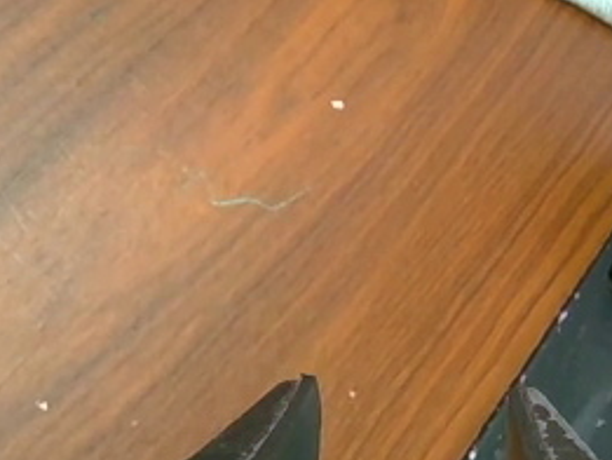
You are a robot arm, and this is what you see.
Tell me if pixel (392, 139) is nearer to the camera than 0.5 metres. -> yes
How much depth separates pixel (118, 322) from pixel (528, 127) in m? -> Close to 0.136 metres.
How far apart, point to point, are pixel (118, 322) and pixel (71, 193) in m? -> Approximately 0.042 metres.
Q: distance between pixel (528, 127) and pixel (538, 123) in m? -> Roughly 0.008 metres in a straight line.
